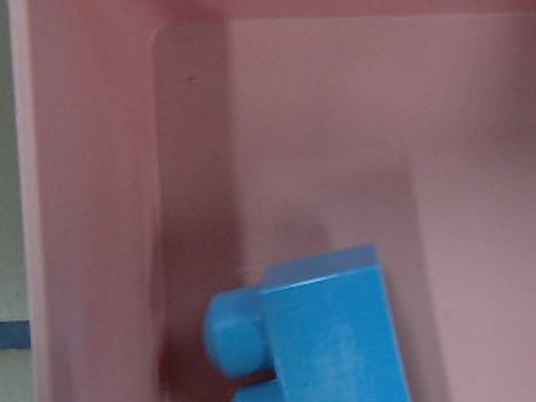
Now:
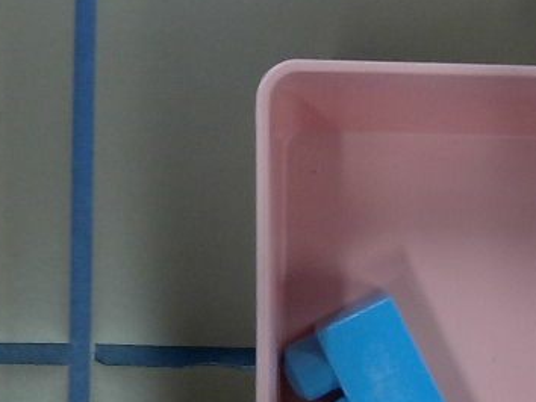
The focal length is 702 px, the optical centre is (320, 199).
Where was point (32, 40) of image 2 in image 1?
out of view
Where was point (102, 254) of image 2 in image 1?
out of view
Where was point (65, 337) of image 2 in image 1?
out of view
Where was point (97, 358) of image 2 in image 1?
out of view
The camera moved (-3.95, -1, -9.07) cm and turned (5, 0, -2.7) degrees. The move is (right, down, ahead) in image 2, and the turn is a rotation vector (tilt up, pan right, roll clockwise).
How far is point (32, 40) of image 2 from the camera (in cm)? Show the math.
In image 1: out of view, so can't triangulate
Depth ≈ 33.8 cm
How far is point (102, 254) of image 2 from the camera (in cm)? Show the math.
In image 1: out of view, so can't triangulate
Depth ≈ 33.7 cm
